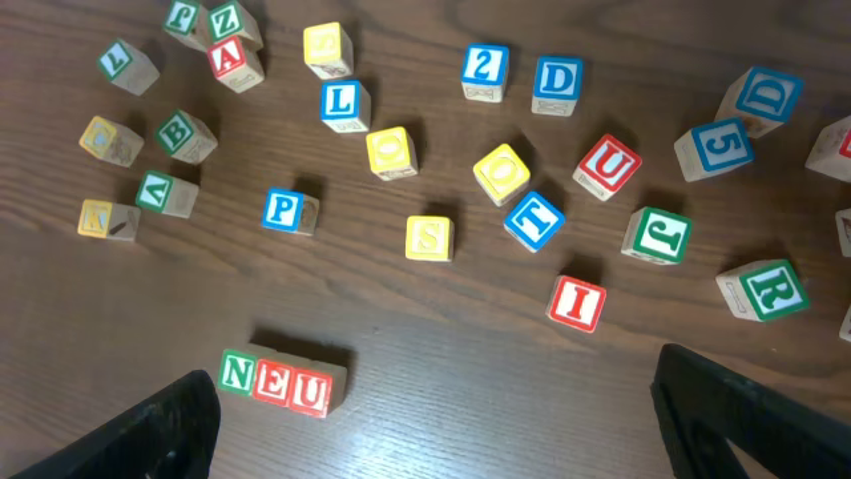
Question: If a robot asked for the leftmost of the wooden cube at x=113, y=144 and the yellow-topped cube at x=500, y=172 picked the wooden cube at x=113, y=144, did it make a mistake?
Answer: no

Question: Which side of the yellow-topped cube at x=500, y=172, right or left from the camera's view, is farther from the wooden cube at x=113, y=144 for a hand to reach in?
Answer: right

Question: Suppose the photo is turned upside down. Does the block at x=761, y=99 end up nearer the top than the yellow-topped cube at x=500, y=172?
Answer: no

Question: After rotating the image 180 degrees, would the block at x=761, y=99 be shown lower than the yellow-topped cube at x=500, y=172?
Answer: yes

